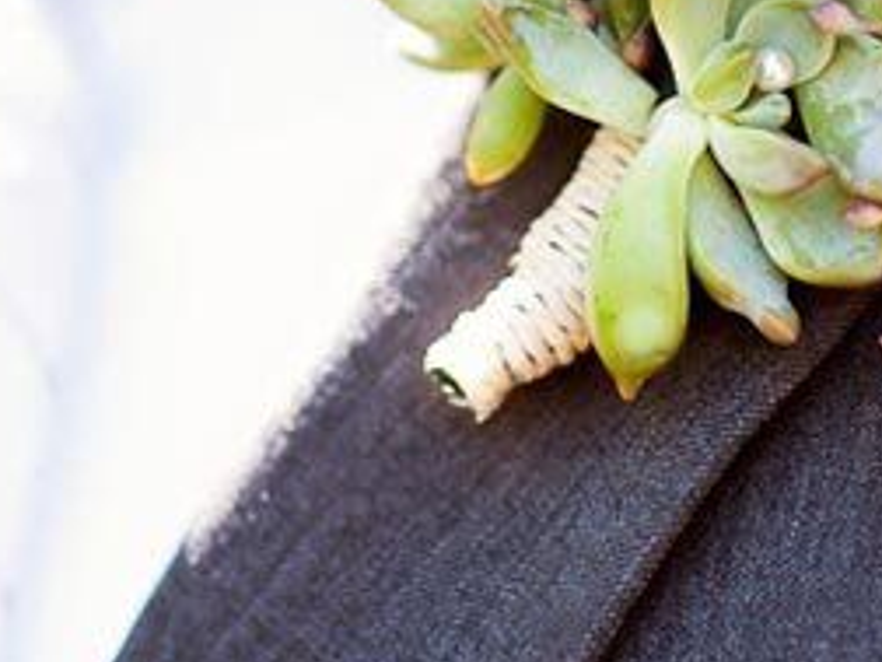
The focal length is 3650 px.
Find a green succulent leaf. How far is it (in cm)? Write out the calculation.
Location: (645, 253)
Edge pixels: (621, 394), (673, 103)
Size in the image = √((673 − 621)² + (394 − 103)²) = 296 px
True size ≈ 3.7 cm
Depth = focal length × true size / size in the image = 3650 × 3.7 / 296 = 45.6 cm
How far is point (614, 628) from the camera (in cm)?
46.9
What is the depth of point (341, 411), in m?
0.497
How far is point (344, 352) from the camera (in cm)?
50.0
